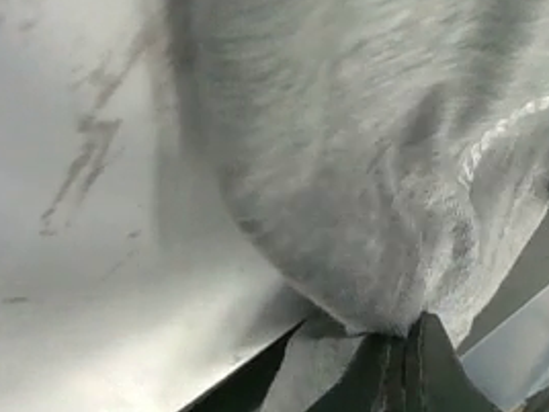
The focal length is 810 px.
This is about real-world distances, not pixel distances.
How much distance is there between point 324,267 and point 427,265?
0.02 meters

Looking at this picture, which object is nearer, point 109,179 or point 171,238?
point 109,179

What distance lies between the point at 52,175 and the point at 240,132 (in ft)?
0.07

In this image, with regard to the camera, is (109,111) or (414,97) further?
(414,97)

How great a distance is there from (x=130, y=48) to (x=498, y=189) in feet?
0.32

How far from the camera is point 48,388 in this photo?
5.46 inches

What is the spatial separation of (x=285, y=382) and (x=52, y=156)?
102mm

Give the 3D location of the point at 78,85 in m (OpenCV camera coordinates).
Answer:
(-0.021, -0.013, 0.091)

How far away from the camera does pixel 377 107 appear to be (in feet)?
0.40

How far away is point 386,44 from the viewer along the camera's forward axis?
110 mm

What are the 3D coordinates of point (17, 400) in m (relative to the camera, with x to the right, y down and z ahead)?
(-0.040, 0.031, 0.135)

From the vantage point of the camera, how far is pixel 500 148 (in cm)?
15.4

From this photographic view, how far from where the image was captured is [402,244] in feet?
0.48

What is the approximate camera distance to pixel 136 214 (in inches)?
4.57

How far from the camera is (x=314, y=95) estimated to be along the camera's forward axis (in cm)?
10.6

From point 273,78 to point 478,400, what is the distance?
0.150ft

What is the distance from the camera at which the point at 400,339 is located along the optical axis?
12.3cm

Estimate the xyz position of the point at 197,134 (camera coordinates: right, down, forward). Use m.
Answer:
(-0.010, -0.010, 0.111)

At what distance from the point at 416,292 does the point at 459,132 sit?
0.111 feet

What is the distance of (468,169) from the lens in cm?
14.8

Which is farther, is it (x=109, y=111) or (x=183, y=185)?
(x=183, y=185)
